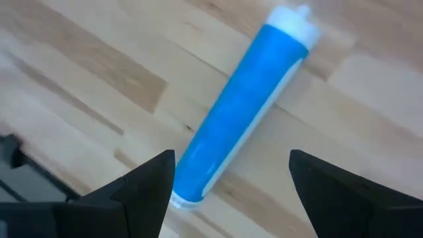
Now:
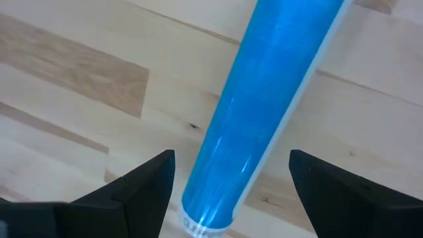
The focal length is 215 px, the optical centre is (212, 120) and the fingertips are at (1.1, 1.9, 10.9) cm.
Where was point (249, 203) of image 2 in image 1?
[216, 193]
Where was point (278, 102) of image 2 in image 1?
[243, 121]
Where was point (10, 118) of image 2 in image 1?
[50, 91]
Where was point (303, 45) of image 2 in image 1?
[264, 85]
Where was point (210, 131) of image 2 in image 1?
[197, 135]
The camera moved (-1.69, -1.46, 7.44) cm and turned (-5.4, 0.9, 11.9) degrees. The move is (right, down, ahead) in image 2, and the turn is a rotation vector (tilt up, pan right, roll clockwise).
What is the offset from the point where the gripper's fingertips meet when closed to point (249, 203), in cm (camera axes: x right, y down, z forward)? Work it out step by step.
Same point in image 1: (216, 193)
Lens distortion: small
With the camera's turn undone = (216, 193) rotated by (5.4, -0.9, -11.9) degrees = (225, 169)
Parallax in y = 169 - 203 = -34 px
Pixels from centre = 169 - 120 = 49 px
Depth = (focal length * move down - pixels from centre * move ahead) / parallax = (215 * (-1.46) - 49 * 7.44) / (-34) = (-313.9 - 364.56) / (-34) = -678.46 / (-34) = 20.0 cm
Right of the camera = (x - centre x) * depth / focal length = (249 - 212) * 20.0 / 215 = 3.4 cm
Down from the camera = (y - centre y) * depth / focal length = (203 - 120) * 20.0 / 215 = 7.7 cm
From the fingertips = (right, down, depth) - fingertips = (3.4, 7.7, 20.0) - (1.1, 1.9, 10.9) = (2.3, 5.8, 9.1) cm
Between the fingers? no
